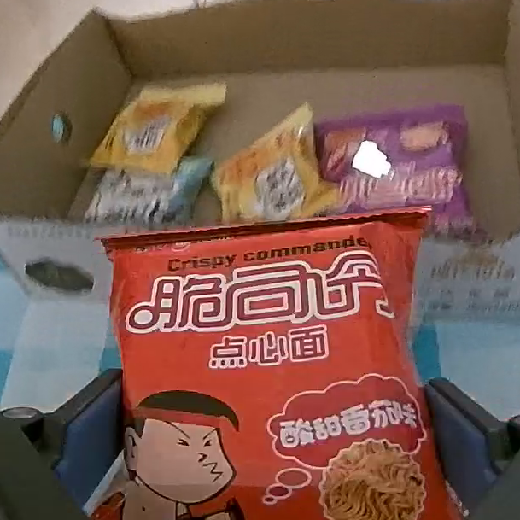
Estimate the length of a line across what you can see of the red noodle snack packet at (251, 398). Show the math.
Actual size ≈ 6.1 cm
Edge pixels: (123, 411), (418, 383)
Size in pixels = √((418 - 123)² + (411 - 383)²) = 296 px
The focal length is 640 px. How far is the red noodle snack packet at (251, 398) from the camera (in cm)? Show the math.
Distance = focal length · actual size / size in pixels = 640 · 6.1 / 296 = 13.2 cm
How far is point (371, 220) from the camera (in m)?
0.154
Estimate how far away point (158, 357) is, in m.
0.133
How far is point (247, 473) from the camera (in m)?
0.116
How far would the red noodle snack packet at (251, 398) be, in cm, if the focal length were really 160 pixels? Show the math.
Distance = focal length · actual size / size in pixels = 160 · 6.1 / 296 = 3.3 cm
